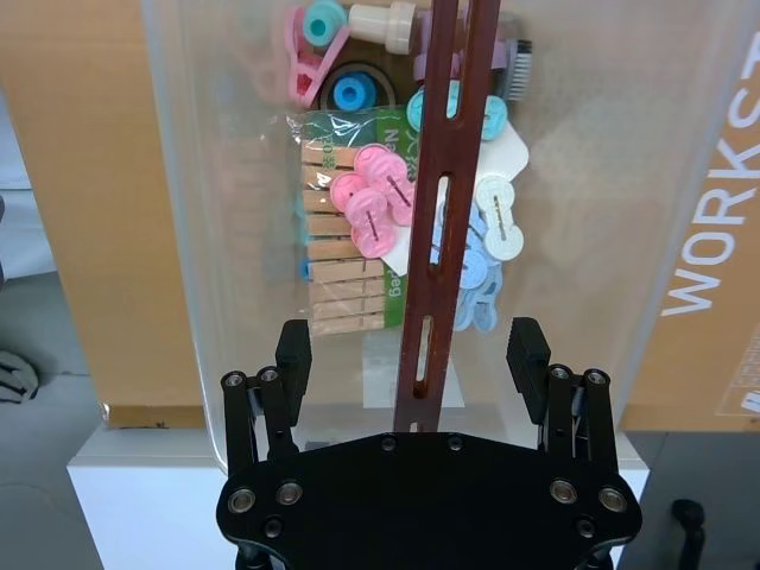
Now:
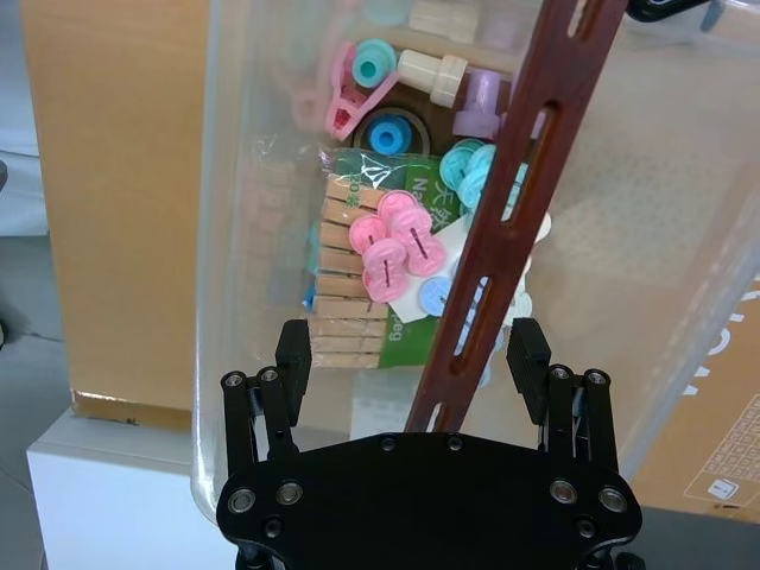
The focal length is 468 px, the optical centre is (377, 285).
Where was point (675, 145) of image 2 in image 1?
[639, 52]
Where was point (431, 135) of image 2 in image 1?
[394, 86]
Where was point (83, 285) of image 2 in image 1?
[92, 297]
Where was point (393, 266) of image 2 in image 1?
[377, 217]
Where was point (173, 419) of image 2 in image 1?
[198, 418]
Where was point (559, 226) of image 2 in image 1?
[539, 157]
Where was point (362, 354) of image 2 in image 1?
[366, 315]
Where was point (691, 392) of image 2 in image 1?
[705, 305]
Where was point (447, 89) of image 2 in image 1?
[400, 36]
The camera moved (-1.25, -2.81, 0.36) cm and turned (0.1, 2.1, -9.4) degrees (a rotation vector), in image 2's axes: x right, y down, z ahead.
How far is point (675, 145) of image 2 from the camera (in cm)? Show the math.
Same point in image 1: (639, 52)
Lens distortion: small
Without the rotation = (639, 52) rotated by (-0.1, -2.1, 9.4) degrees = (650, 101)
Parallax in y = 101 - 145 = -44 px
Pixels from centre = 101 - 285 = -184 px
Depth = (focal length * move down - pixels from centre * move ahead) / parallax = (468 * (-2.81) - (-184) * 0.36) / (-44) = (-1315.08 - (-66.24)) / (-44) = -1248.84 / (-44) = 28.4 cm
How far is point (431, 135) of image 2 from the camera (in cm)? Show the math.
Same point in image 1: (394, 86)
Lens distortion: small
Without the rotation = (394, 86) rotated by (-0.1, -2.1, 9.4) degrees = (409, 91)
Parallax in y = 91 - 135 = -44 px
Pixels from centre = 91 - 285 = -194 px
Depth = (focal length * move down - pixels from centre * move ahead) / parallax = (468 * (-2.81) - (-194) * 0.36) / (-44) = (-1315.08 - (-69.84)) / (-44) = -1245.24 / (-44) = 28.3 cm
